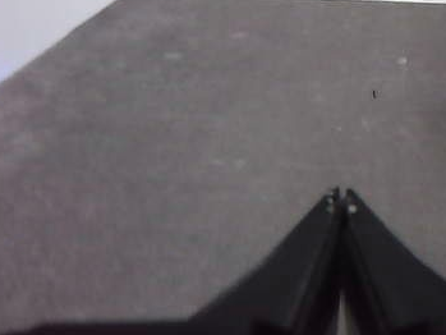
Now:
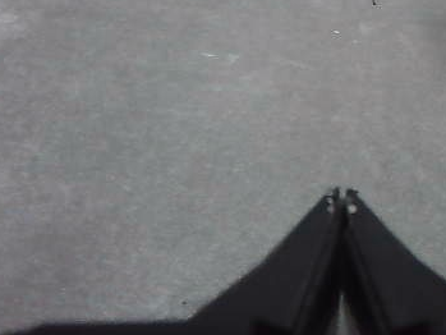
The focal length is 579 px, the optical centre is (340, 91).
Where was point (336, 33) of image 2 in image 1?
[339, 131]
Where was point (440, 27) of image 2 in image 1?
[439, 117]
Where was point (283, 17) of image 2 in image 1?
[287, 117]
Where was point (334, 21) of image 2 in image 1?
[336, 117]
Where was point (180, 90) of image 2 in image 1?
[190, 201]
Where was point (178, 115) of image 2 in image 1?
[188, 229]
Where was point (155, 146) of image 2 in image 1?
[166, 264]
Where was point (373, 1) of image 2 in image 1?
[374, 94]
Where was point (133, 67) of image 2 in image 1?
[144, 180]
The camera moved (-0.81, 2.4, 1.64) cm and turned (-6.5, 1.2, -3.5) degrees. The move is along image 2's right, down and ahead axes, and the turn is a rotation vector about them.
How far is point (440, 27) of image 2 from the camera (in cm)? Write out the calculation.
Match in image 1: (439, 117)
Lens distortion: small
With the camera's turn undone = (439, 117) rotated by (6.5, -1.2, 3.5) degrees = (427, 57)
Shift in y = 57 − 27 = 30 px
Pixels from centre = 57 − 91 = -34 px
Depth = (focal length × move down − pixels from centre × move ahead) ÷ shift = (579 × 2.4 − (-34) × 1.64) ÷ 30 = (1389.6 − (-55.76)) ÷ 30 = 1445.36 ÷ 30 = 48.2 cm
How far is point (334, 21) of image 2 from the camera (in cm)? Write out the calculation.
Match in image 1: (336, 117)
Lens distortion: small
With the camera's turn undone = (336, 117) rotated by (6.5, -1.2, 3.5) degrees = (324, 51)
Shift in y = 51 − 21 = 30 px
Pixels from centre = 51 − 91 = -40 px
Depth = (focal length × move down − pixels from centre × move ahead) ÷ shift = (579 × 2.4 − (-40) × 1.64) ÷ 30 = (1389.6 − (-65.6)) ÷ 30 = 1455.2 ÷ 30 = 48.5 cm
